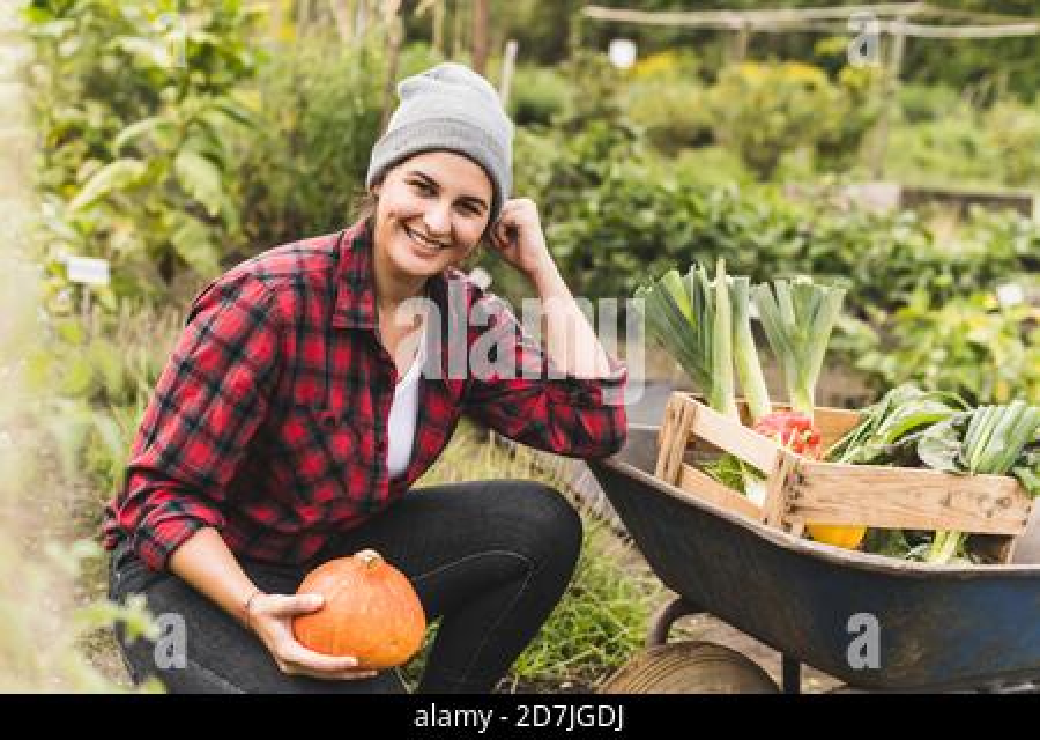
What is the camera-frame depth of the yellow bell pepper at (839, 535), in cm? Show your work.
Edges: (805, 530), (865, 534)
Physical size across the line of sight ≈ 10.1 cm
Apparent size = √((865 - 805)² + (534 - 530)²) = 60 px
Focal length ≈ 1480 px
Depth = focal length × physical size / apparent size = 1480 × 10.1 / 60 = 249.1 cm
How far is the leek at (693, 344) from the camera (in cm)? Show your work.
Edges: (695, 265), (726, 415)
Physical size across the line of sight ≈ 28.7 cm
Apparent size = √((726 - 695)² + (415 - 265)²) = 153 px
Depth = focal length × physical size / apparent size = 1480 × 28.7 / 153 = 277.6 cm
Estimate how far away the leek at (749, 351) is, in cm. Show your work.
Edges: (733, 276), (758, 419)
Physical size across the line of sight ≈ 27.7 cm
Apparent size = √((758 - 733)² + (419 - 276)²) = 145 px
Depth = focal length × physical size / apparent size = 1480 × 27.7 / 145 = 282.7 cm
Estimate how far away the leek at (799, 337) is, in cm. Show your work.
Edges: (838, 282), (802, 413)
Physical size across the line of sight ≈ 25.6 cm
Apparent size = √((838 - 802)² + (413 - 282)²) = 136 px
Depth = focal length × physical size / apparent size = 1480 × 25.6 / 136 = 278.6 cm
